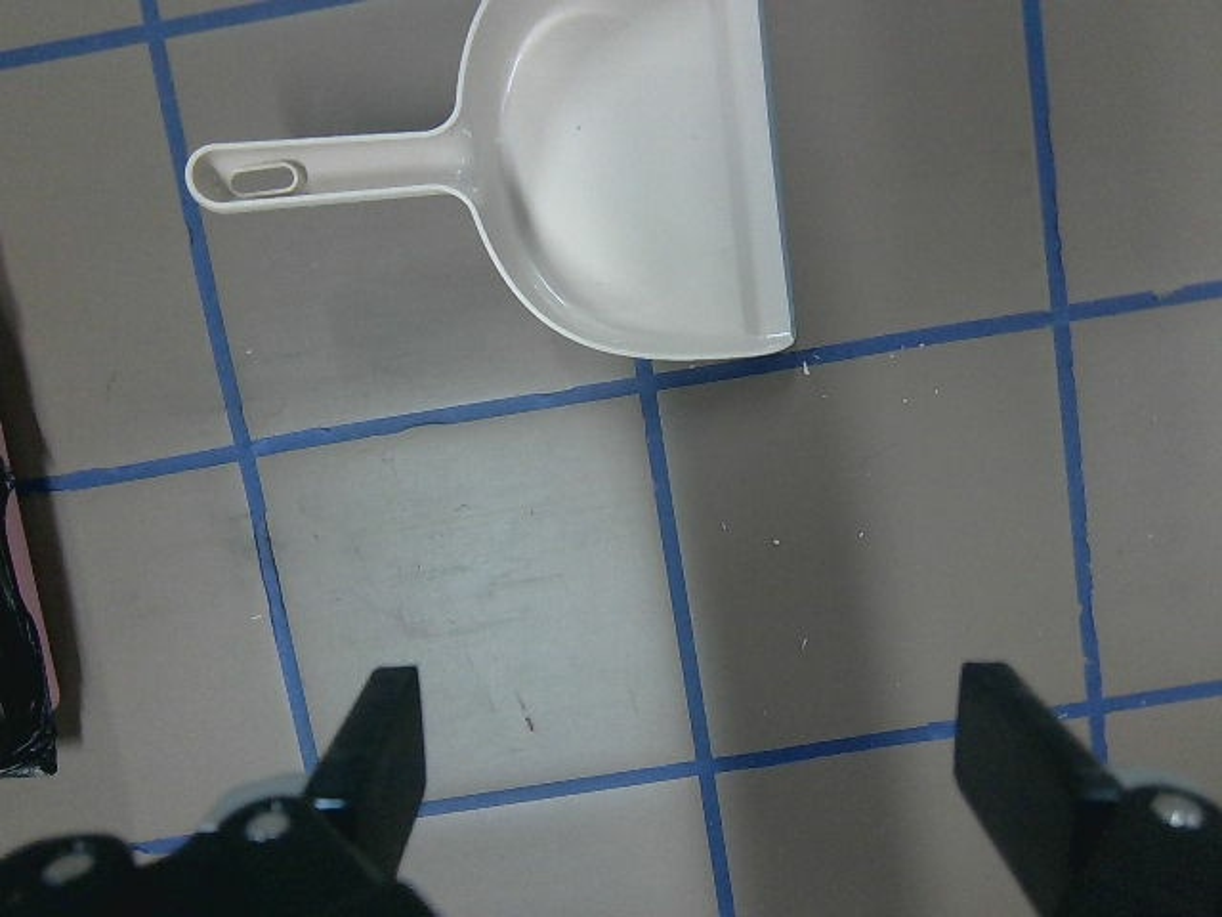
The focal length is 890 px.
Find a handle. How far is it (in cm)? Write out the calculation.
Location: (367, 167)
Endpoints: (186, 181), (469, 158)
Size in the image = sqrt((469 - 186)**2 + (181 - 158)**2) = 284 px
Physical size ~ 13.3 cm
Depth = focal length * physical size / size in the image = 890 * 13.3 / 284 = 41.7 cm
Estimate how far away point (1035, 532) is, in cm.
52.8
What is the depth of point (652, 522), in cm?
52.9
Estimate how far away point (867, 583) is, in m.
0.53
